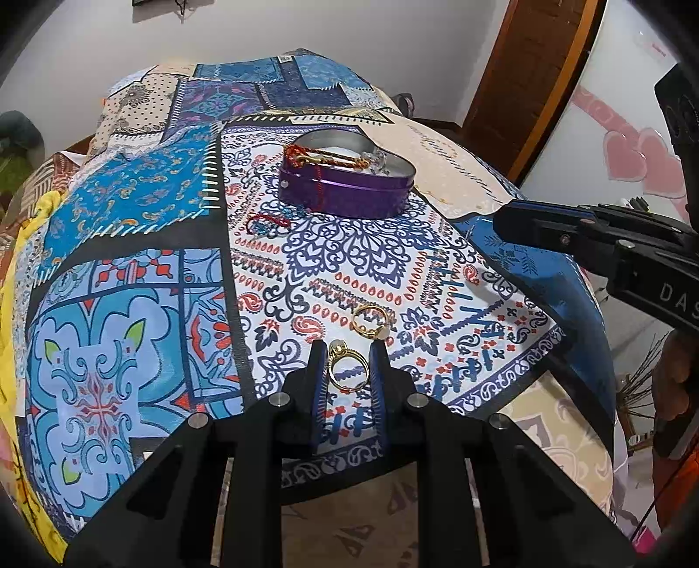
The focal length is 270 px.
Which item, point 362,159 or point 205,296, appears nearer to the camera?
point 205,296

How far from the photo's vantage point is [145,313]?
115 millimetres

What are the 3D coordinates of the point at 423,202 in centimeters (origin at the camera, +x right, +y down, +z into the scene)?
(6.3, -6.8, 22.0)

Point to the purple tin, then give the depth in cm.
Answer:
(350,192), 17.0 cm

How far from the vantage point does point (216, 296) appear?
141 mm

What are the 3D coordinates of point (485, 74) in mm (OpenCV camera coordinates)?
(1034, -1586, 1396)

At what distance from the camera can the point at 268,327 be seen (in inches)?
5.25

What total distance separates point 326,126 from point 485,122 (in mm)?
1979

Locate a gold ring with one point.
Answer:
[348, 366]

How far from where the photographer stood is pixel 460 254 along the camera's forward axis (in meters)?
0.175

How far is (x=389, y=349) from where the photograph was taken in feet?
0.426

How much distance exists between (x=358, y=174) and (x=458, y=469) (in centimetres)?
16.2

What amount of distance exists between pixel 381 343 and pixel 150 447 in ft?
0.410

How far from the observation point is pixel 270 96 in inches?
19.25

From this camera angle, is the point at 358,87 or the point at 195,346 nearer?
the point at 195,346

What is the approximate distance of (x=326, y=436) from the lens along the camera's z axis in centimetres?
9.6

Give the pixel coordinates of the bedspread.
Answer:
(144,306)

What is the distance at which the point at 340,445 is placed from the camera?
93mm

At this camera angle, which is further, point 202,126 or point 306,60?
point 306,60

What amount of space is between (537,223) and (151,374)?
19.5 cm
